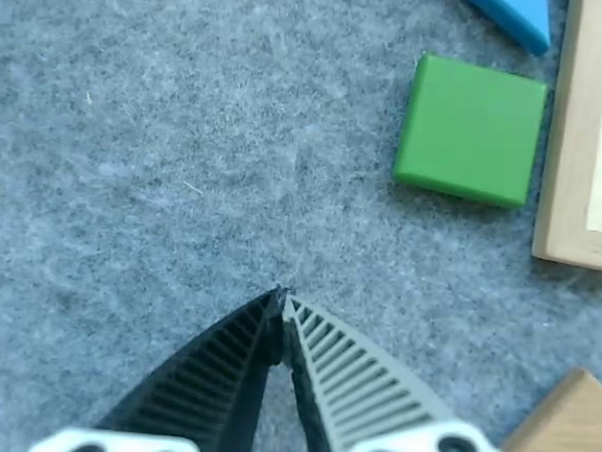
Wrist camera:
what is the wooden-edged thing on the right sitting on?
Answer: it's sitting on a grey, felt-like surface.
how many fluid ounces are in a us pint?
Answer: 16 fluid ounces
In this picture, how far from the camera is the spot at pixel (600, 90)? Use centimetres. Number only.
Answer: 12.7
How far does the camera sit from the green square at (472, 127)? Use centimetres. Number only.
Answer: 12.6
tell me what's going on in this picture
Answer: a gripper with one dark and one grey ribbed finger is over a speckled grey surface, with a green block, part of a blue piece and some wooden items nearby.
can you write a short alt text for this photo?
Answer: a gripper's ribbed fingers point across a grey felt-like surface with a few colourful and wooden pieces on the right.
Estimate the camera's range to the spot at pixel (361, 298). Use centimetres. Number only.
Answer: 13.2
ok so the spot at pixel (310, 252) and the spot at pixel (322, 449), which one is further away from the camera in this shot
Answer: spot at pixel (310, 252)
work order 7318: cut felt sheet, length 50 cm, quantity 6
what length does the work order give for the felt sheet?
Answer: 50 cm
